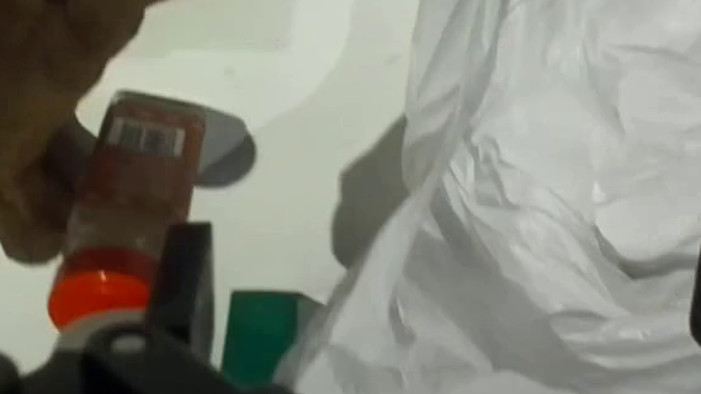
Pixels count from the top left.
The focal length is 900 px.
Input: I want to know how far the point at (434, 21) is from the camera. A rough figure will do.
Output: Approximately 354 millimeters.
Input: depth from camera for the point at (202, 239)
A rough figure will do.
Output: Approximately 144 millimeters.
Input: Compute the norm of the vector from the point at (642, 377) to the point at (202, 239). A rough figure will do.
Output: Approximately 326 millimeters.
Input: The point at (319, 154) is how far from the camera? A rough figure will do.
Output: Approximately 408 millimeters.
Input: From this vantage point, how far off is the point at (642, 377)? A rough figure will do.
Output: Approximately 423 millimeters.
Input: depth from camera for the point at (450, 365)
A rough figure will do.
Output: Approximately 372 millimeters.
